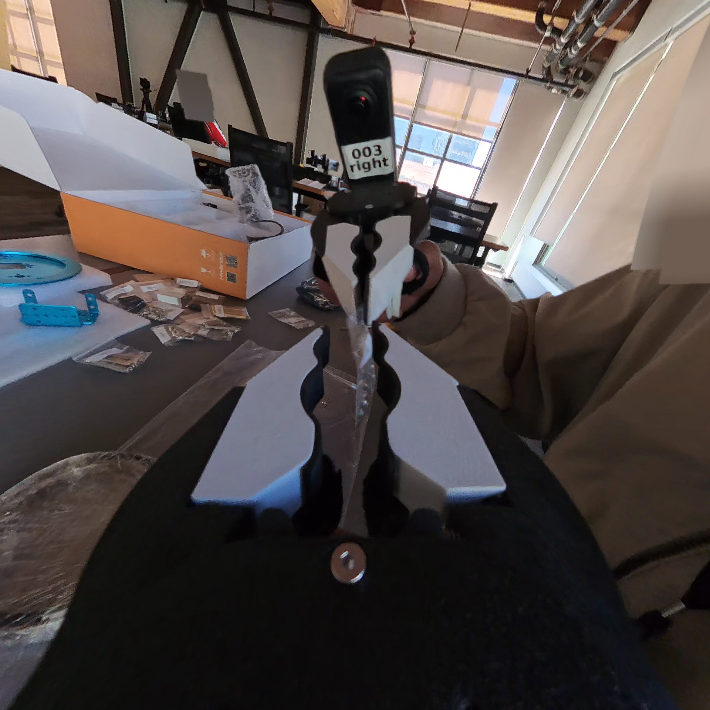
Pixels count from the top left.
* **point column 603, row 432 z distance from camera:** 27cm
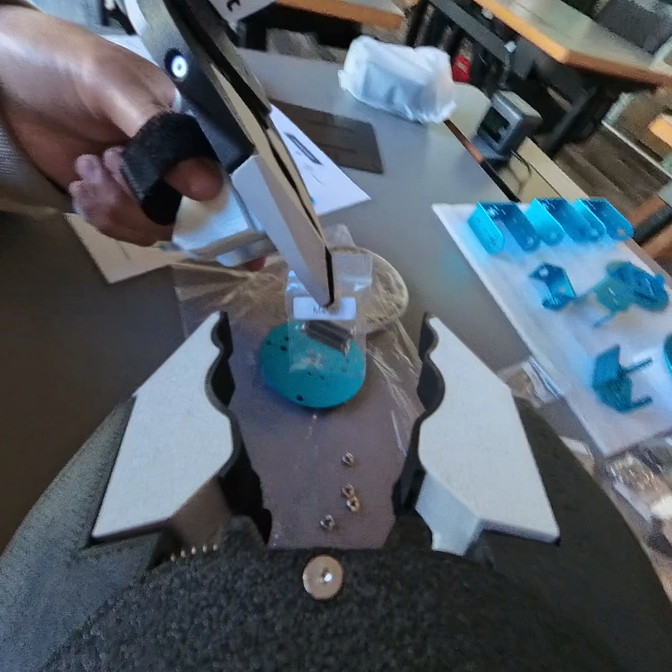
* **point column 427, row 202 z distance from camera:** 42cm
